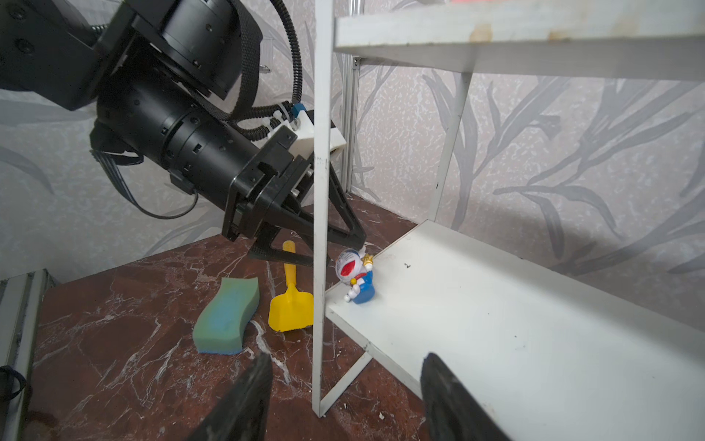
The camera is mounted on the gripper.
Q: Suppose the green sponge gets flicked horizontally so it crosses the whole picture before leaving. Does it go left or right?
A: Right
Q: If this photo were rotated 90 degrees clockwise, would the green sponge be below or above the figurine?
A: Above
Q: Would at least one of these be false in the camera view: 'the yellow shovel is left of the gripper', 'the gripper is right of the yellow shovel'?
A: No
